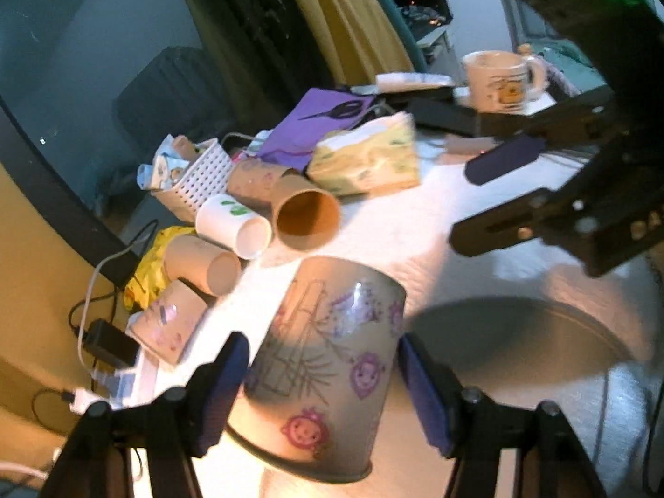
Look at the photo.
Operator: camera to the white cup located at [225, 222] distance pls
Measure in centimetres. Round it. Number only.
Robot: 32
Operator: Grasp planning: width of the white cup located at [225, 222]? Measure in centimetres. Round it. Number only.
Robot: 5
